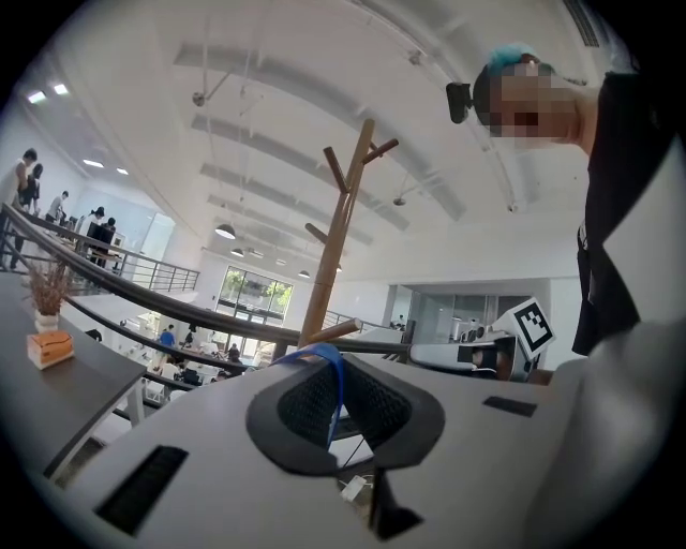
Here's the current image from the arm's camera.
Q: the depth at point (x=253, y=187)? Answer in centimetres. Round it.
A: The camera is 363 centimetres from point (x=253, y=187).
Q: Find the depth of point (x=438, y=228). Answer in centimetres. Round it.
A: Around 346 centimetres.
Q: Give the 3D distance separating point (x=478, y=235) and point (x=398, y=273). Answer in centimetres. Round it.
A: Roughly 215 centimetres.
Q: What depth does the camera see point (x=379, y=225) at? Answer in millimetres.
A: 4288 millimetres, roughly.
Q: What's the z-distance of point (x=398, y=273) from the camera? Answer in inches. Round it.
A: 166 inches.
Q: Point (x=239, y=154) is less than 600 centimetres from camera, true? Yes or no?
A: yes
